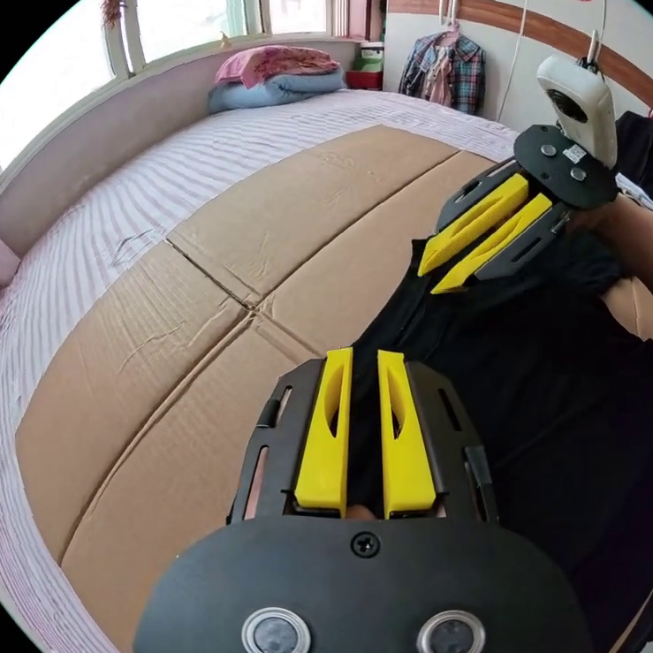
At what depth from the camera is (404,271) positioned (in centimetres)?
34.6

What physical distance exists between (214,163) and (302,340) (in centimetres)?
76.4

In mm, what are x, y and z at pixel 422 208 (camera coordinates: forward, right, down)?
(430, 179, -231)

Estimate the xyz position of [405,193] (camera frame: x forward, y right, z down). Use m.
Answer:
(0.461, 0.155, -0.280)

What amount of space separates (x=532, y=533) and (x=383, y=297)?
0.340m

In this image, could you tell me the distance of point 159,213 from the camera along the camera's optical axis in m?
0.558

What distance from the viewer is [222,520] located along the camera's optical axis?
19.8cm

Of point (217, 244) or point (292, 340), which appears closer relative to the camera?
point (292, 340)

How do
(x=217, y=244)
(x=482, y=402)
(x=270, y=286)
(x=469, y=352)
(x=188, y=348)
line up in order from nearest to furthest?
(x=482, y=402)
(x=469, y=352)
(x=188, y=348)
(x=270, y=286)
(x=217, y=244)

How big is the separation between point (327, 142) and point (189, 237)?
475 mm

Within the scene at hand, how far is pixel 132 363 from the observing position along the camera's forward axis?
30.0 centimetres

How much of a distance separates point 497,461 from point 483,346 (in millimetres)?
137

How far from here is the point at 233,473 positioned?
0.737 feet

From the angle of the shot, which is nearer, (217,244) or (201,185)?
(217,244)

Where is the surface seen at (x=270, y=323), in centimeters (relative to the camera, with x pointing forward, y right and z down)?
(31.8, -7.2, -0.4)

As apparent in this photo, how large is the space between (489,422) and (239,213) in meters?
0.528

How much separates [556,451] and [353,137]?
872 mm

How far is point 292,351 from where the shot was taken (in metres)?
0.295

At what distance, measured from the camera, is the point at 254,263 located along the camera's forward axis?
0.375 m

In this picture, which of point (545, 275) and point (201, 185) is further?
point (201, 185)

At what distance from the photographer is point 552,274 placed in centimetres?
31.4

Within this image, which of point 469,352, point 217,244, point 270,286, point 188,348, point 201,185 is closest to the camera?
point 469,352

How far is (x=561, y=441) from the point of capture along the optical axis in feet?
0.601
